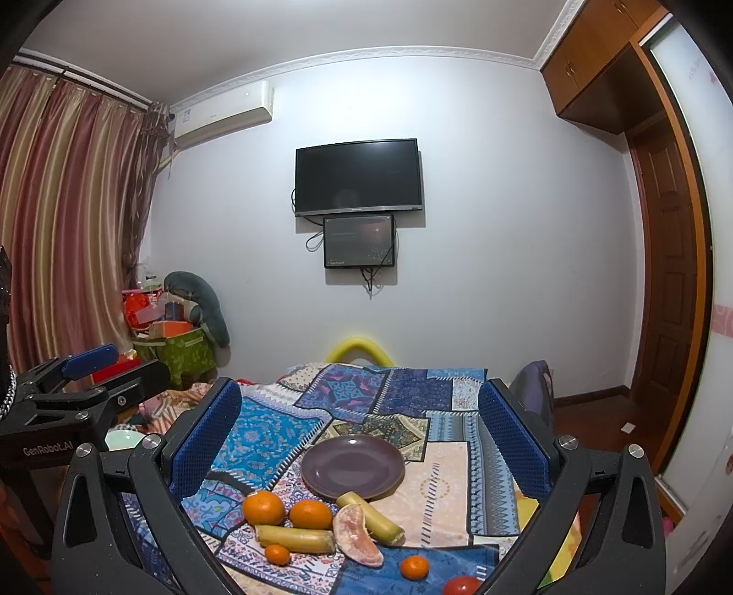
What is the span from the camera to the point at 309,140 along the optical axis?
1.568 metres

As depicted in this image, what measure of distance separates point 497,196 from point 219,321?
1900mm

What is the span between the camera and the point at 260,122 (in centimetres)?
159.8

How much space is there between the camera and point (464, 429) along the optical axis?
0.605 meters

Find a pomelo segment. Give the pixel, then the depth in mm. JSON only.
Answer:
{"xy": [356, 536], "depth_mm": 292}

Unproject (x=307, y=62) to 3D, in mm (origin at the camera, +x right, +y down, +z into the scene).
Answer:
(-368, -1728, 1470)

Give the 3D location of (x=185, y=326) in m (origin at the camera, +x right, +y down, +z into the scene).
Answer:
(-1.089, 0.145, 1.546)

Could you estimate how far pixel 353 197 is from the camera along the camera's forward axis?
59.24 inches

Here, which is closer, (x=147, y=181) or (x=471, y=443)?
(x=471, y=443)

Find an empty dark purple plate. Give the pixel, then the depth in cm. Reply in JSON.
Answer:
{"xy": [352, 465], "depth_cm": 49.2}

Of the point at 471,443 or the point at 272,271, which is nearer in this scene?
the point at 471,443

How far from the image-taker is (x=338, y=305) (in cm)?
166.7

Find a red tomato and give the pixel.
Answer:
[462,585]

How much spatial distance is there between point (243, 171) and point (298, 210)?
568mm

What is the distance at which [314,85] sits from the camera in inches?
59.38

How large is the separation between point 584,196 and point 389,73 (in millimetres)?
1533

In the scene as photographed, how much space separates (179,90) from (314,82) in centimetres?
116.8

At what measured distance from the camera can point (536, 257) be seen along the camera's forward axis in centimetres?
145.0

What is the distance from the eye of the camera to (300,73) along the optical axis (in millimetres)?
1503
